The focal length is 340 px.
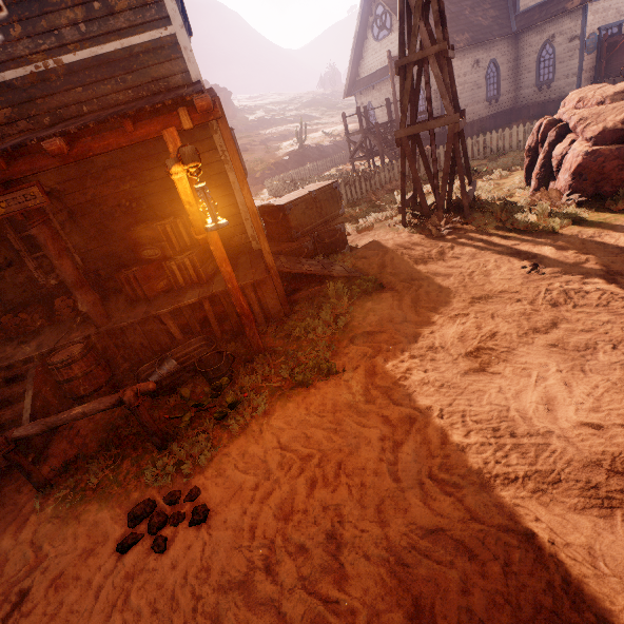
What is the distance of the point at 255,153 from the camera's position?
3569cm

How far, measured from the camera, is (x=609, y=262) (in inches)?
206

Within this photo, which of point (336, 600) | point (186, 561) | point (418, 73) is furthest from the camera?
point (418, 73)

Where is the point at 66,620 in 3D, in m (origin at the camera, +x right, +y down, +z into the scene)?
(-2.04, 2.57, 2.75)

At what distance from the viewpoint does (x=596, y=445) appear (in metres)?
2.85

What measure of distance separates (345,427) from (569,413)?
7.12 feet

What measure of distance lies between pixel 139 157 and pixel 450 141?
6745 millimetres

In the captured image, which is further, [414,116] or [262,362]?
[414,116]

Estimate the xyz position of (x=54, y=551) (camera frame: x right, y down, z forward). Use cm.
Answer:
(-259, 241, 332)

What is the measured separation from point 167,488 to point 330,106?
6695 centimetres

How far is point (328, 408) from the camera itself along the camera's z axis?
410cm

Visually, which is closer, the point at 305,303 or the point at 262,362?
the point at 262,362

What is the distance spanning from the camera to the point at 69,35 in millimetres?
5620

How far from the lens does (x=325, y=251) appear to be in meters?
8.89

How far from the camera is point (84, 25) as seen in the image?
18.4 ft

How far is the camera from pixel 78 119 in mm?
5079

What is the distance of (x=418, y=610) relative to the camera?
87.5 inches

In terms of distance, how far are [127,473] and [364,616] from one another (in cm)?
313

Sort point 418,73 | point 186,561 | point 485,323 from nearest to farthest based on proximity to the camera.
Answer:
point 186,561 < point 485,323 < point 418,73

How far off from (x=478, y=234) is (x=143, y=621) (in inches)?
325

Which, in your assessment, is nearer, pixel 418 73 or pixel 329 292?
pixel 329 292

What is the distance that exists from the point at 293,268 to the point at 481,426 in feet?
14.2

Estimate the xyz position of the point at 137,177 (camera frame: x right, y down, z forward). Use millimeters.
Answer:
(-3409, -2619, 6610)
